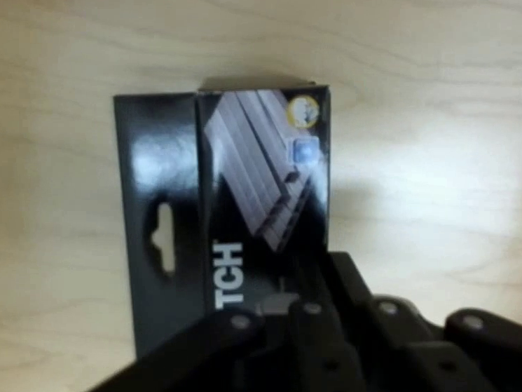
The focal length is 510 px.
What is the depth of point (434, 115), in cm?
18.7
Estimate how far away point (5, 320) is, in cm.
20.7
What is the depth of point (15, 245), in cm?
19.8
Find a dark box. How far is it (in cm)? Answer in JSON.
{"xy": [222, 149], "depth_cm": 15.3}
